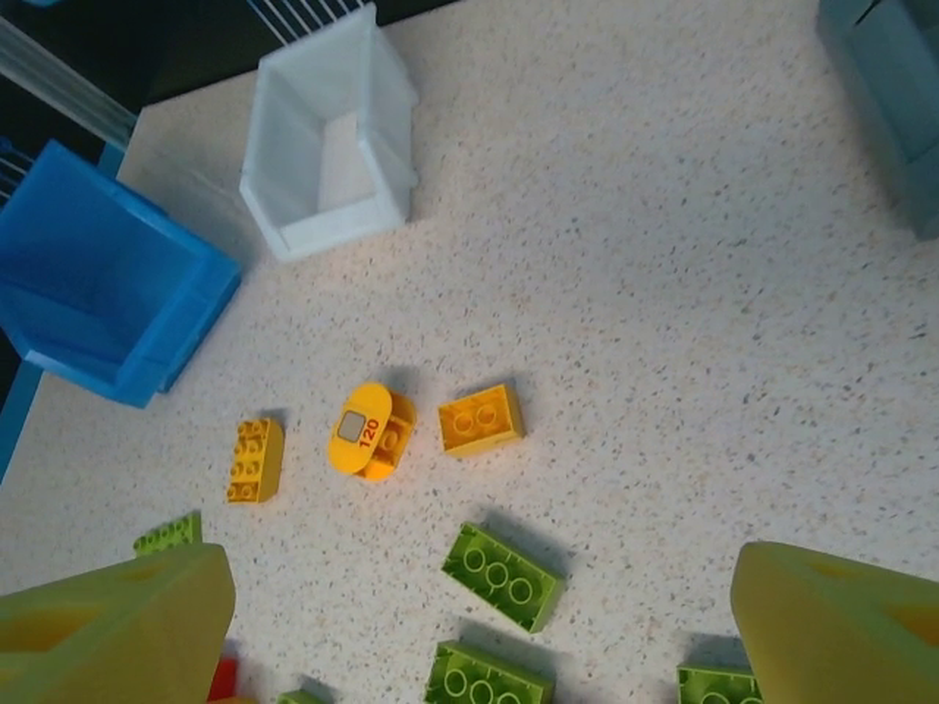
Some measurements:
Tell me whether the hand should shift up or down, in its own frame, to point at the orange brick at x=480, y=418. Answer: Down
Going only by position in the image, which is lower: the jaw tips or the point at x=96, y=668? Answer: The point at x=96, y=668
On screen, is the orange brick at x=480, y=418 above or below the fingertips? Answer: Above
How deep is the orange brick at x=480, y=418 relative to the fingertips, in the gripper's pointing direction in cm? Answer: About 23.4 centimetres
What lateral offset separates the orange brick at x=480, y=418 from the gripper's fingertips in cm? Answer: Right by 0.3 centimetres
